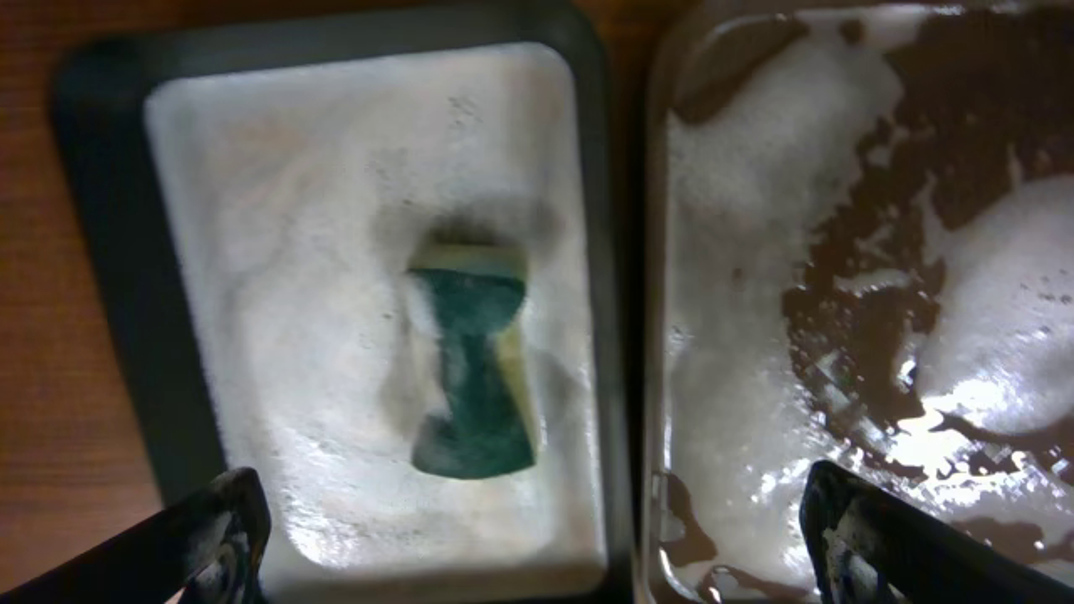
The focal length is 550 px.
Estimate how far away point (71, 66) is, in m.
0.181
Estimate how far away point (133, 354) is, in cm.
20.8
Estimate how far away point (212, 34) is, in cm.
18.9
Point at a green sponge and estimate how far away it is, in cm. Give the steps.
Location: (467, 277)
Edges: (468, 246), (473, 478)
Span in the image = sqrt((473 - 468)**2 + (478 - 246)**2) = 232 px
True span ~ 9.4 cm
Distance from the camera = focal length * true span / span in the image = 550 * 9.4 / 232 = 22.3 cm
